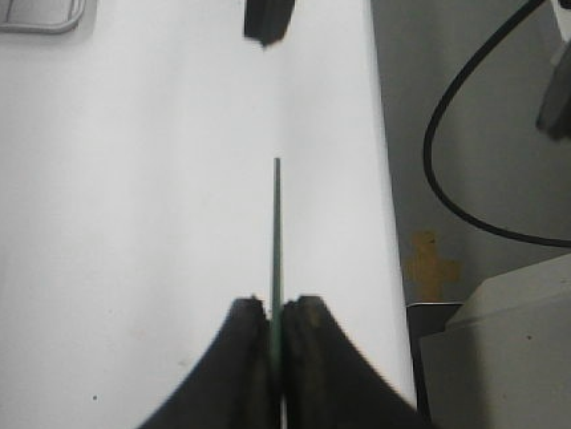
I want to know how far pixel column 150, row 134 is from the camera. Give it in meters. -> 0.369 metres.
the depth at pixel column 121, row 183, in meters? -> Somewhere near 0.355 metres.
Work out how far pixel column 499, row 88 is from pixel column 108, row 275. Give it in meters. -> Roughly 1.078 metres in a straight line.
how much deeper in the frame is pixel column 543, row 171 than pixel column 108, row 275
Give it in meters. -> Pixel column 543, row 171 sits 0.843 metres further back.
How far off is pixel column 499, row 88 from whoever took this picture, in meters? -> Its depth is about 1.249 metres.
